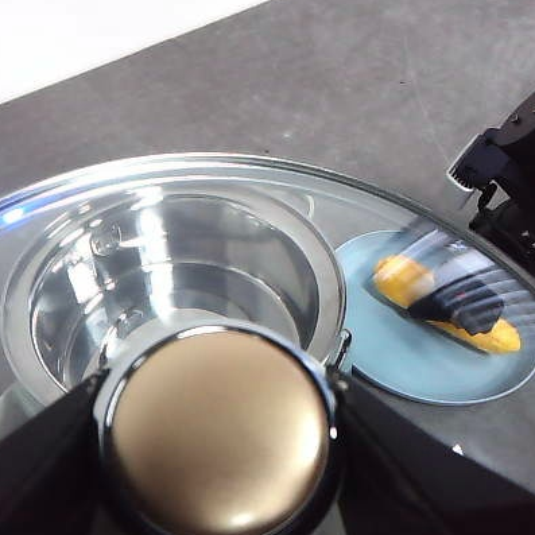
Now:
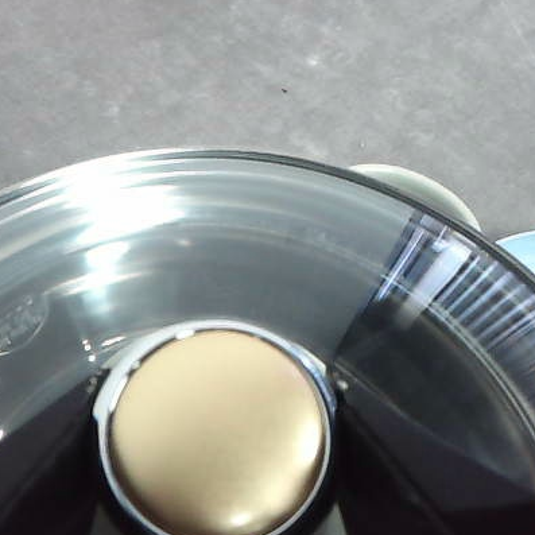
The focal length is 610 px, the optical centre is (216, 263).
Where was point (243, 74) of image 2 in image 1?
[243, 142]
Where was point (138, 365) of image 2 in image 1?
moved
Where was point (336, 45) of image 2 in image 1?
[303, 125]
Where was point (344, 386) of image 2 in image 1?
on the gripper
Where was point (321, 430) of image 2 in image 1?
moved
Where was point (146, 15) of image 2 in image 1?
[188, 110]
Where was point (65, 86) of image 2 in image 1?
[137, 150]
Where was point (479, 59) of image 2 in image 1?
[394, 131]
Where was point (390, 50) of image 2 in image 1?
[337, 127]
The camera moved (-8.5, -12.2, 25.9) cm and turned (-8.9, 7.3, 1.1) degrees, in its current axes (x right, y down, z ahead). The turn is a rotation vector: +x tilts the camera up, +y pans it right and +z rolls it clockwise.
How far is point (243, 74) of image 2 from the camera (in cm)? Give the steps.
Match in image 1: (243, 142)
Lens distortion: small
With the camera's turn undone = (243, 142) rotated by (8.9, -7.3, -1.1) degrees = (161, 39)
Parallax in x = 161 − 243 = -82 px
Pixels from centre = 161 − 216 = -55 px
Depth = (focal length × move right − pixels from centre × move ahead) ÷ parallax = (610 × (-8.5) − (-55) × 25.9) ÷ (-82) = (-5185 − (-1424.5)) ÷ (-82) = -3760.5 ÷ (-82) = 45.9 cm
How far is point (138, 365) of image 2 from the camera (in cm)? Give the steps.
Match in image 1: it moved, so can't triangulate
Estimated depth ≈ 10.9 cm
